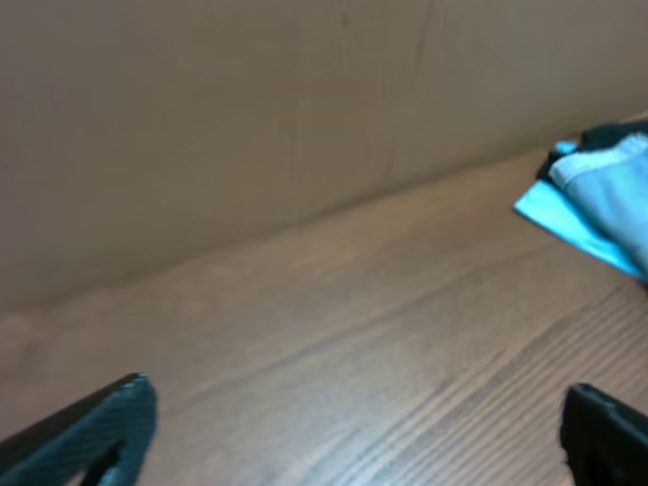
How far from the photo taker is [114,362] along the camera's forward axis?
16.83 inches

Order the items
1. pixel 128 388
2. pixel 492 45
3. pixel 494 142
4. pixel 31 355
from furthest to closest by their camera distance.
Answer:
1. pixel 494 142
2. pixel 492 45
3. pixel 31 355
4. pixel 128 388

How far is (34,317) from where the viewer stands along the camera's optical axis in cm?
45.6

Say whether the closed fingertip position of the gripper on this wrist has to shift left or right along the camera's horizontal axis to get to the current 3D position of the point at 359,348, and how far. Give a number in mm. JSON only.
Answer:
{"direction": "right", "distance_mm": 30}

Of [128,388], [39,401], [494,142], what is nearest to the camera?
[128,388]

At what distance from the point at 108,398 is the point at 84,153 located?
33.2 centimetres

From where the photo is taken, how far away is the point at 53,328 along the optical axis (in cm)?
44.8

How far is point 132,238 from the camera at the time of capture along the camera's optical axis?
45.4cm

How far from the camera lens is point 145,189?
1.358ft

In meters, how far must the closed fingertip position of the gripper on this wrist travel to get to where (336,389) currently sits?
0.34

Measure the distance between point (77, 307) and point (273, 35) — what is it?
330 mm

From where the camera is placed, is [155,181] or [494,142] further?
[494,142]

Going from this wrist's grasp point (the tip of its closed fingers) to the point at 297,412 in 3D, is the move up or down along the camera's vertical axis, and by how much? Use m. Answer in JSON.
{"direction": "down", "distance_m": 0.119}

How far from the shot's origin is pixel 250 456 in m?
0.37

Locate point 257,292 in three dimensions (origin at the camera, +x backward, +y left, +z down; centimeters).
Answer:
(-48.6, 7.2, 5.4)

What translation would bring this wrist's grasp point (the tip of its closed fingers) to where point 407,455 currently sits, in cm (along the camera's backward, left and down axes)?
(-27.9, -6.5, 15.1)

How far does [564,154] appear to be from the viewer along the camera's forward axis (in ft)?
2.14

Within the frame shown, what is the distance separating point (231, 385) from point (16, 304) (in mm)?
228

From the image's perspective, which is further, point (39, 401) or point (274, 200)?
point (274, 200)

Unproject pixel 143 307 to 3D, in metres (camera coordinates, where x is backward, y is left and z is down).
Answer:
(-0.469, 0.185, 0.066)

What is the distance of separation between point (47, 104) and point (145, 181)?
0.10 metres

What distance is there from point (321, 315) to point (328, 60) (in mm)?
253

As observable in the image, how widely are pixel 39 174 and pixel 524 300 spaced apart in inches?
19.16

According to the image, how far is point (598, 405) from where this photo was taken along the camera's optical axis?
3.04 inches

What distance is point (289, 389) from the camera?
0.41m

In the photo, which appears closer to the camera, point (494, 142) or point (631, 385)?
point (631, 385)

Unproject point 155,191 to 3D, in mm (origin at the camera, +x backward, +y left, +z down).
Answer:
(-421, 155, -48)
